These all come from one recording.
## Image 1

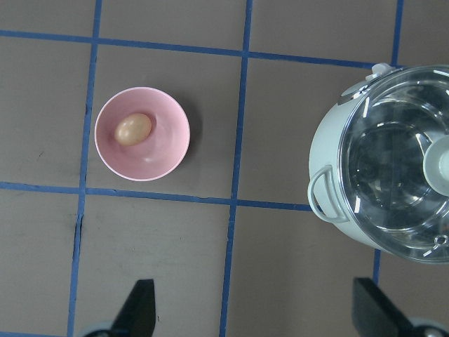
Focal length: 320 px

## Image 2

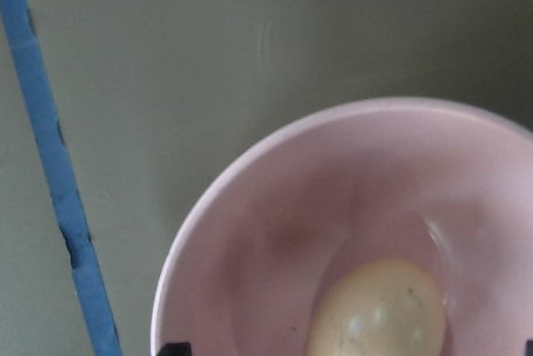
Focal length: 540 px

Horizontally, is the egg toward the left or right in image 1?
left
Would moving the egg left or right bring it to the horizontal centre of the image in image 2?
left
